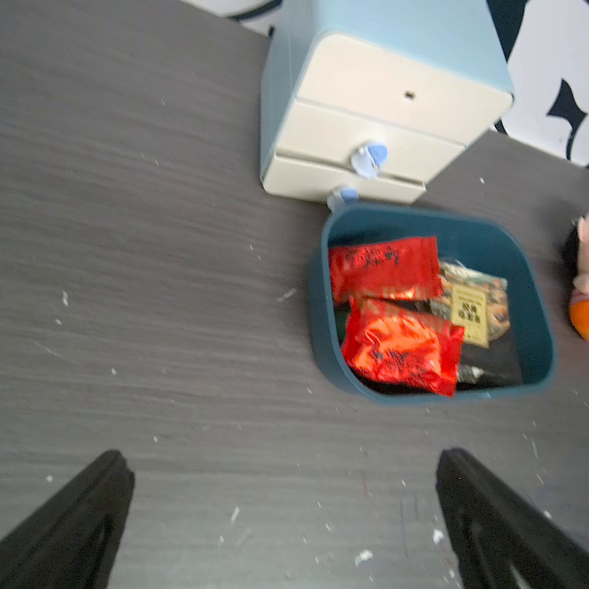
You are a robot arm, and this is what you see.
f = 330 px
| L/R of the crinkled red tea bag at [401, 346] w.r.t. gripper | right |
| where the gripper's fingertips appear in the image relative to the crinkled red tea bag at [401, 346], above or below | below |
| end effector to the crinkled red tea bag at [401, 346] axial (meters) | 0.15 |
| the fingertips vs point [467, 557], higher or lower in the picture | higher |
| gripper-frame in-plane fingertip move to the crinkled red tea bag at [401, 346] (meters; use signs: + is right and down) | [0.10, 0.07] |
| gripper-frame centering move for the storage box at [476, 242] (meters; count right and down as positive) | [0.22, 0.04] |
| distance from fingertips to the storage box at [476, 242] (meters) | 0.36 |
